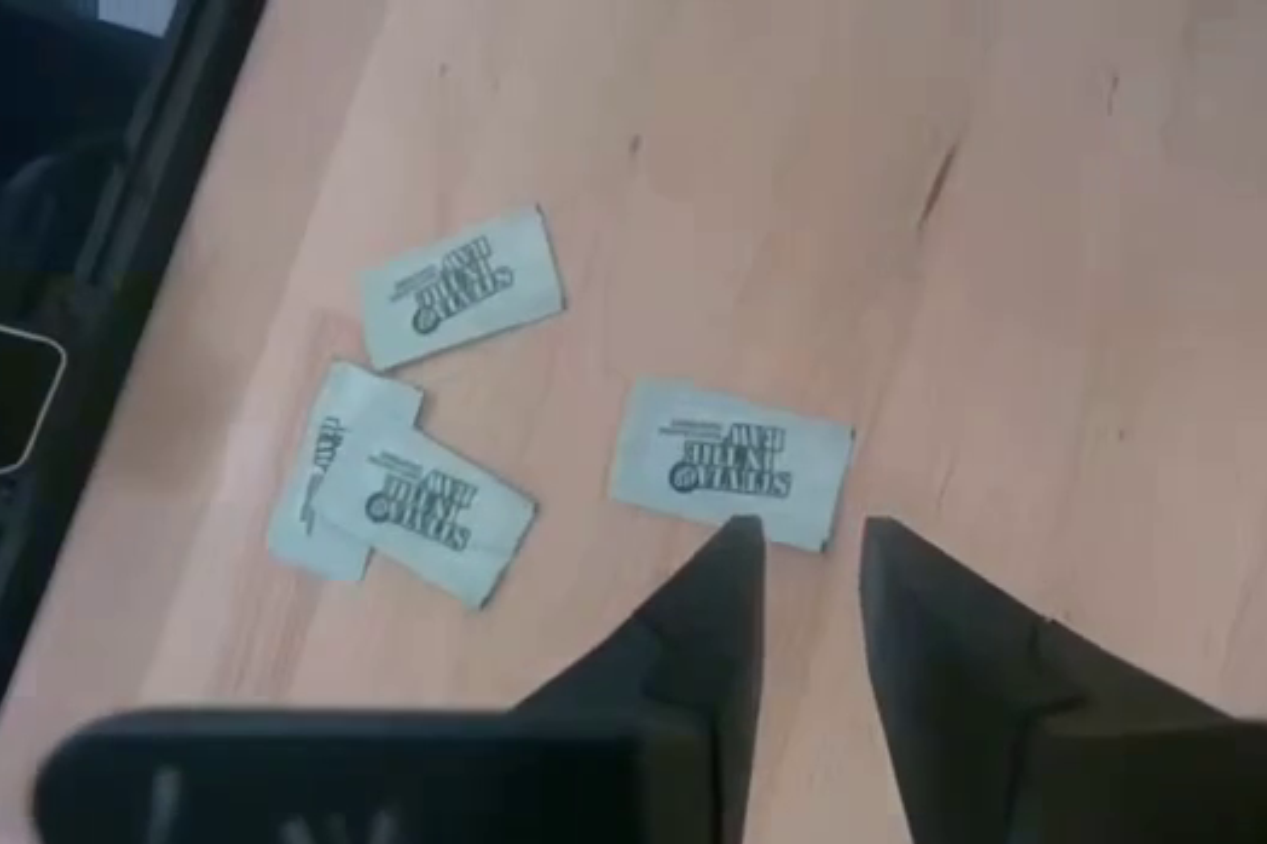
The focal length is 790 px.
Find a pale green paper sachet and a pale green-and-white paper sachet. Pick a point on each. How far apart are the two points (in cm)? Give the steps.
Pale green paper sachet: pixel (407, 494), depth ~ 22.8 cm
Pale green-and-white paper sachet: pixel (724, 458), depth ~ 21.5 cm
Offset across the image ~ 9.3 cm
Depth offset = 22.8 - 21.5 = 1.3 cm
Distance = sqrt(offset across the image**2 + depth offset**2) = sqrt(9.3**2 + 1.3**2) = 9.4 cm
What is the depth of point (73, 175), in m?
0.245
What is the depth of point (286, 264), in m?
0.247
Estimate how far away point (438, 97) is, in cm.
24.5
